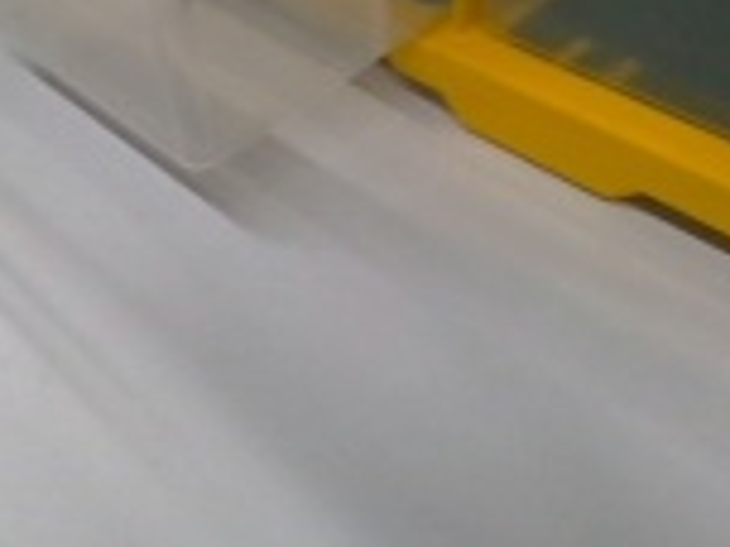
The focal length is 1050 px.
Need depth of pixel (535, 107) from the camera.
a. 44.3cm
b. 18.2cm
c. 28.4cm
c.

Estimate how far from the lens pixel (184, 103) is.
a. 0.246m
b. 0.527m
a.

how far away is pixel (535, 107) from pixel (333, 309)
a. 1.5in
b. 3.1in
b.

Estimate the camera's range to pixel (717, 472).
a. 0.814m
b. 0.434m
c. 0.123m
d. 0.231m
d.

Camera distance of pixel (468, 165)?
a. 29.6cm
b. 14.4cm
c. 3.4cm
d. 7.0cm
a.

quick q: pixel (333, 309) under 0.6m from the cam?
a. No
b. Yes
b.

